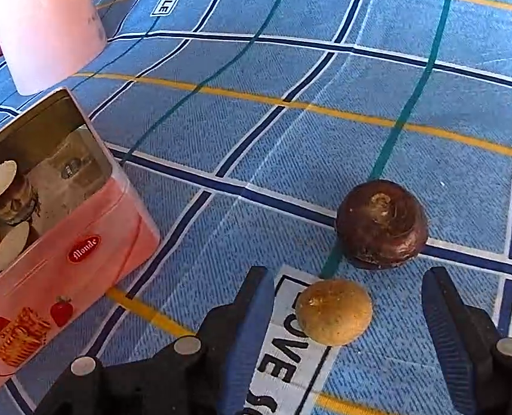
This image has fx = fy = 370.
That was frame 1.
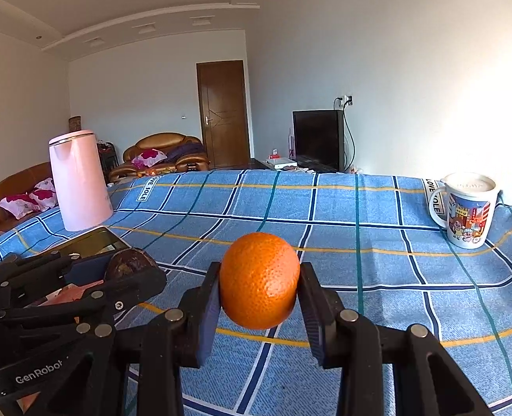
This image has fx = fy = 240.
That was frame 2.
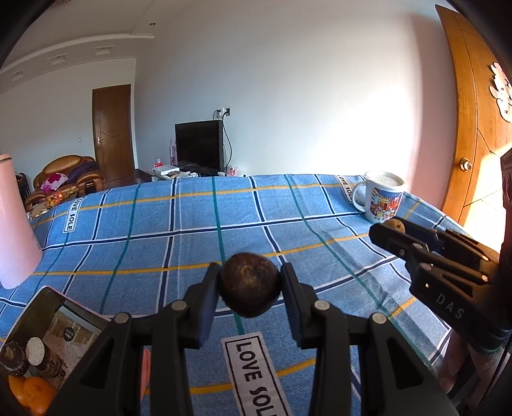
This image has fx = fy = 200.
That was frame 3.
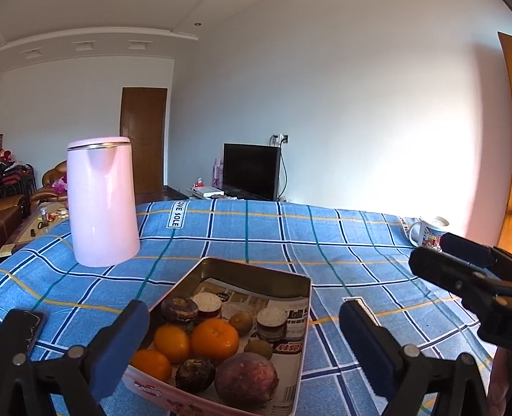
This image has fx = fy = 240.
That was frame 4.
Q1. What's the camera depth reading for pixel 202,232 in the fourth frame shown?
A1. 480 millimetres

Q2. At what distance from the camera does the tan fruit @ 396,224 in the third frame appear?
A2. 130 millimetres

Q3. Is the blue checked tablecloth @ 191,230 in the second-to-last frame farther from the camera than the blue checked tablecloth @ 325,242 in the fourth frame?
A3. no

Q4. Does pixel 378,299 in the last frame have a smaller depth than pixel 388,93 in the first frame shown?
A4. no

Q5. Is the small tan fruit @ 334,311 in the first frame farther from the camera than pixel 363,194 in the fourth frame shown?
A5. no

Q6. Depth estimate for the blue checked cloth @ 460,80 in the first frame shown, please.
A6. 221 millimetres

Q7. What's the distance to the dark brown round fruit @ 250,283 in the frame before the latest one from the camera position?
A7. 101 millimetres

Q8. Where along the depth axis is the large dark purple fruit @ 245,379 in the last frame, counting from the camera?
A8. 133 millimetres

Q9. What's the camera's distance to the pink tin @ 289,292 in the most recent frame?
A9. 297 millimetres

